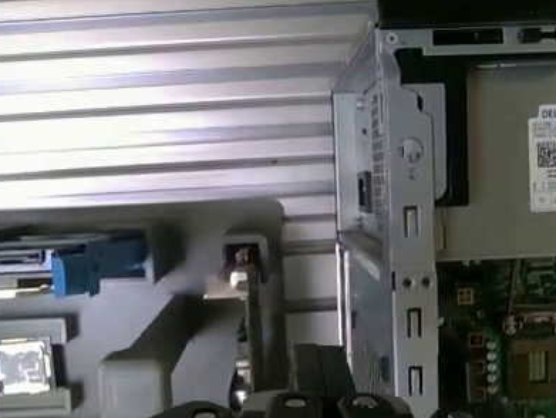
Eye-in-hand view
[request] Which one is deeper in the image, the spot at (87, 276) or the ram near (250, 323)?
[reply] the ram near (250, 323)
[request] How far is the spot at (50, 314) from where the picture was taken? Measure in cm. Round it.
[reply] about 37 cm
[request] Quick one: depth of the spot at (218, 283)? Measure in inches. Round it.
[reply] about 15 in
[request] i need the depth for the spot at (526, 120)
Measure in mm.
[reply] about 222 mm
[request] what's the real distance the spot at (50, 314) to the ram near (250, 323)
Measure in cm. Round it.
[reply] about 15 cm
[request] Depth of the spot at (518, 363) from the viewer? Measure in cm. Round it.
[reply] about 37 cm
